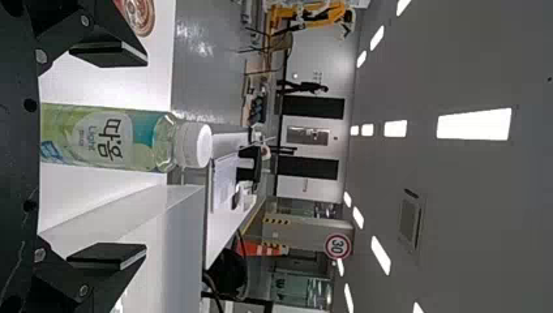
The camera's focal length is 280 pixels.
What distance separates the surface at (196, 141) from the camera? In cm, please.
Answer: The depth is 22.4 centimeters.
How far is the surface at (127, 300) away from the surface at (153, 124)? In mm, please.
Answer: Approximately 307 millimeters.
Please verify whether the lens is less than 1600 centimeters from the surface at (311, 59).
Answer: yes
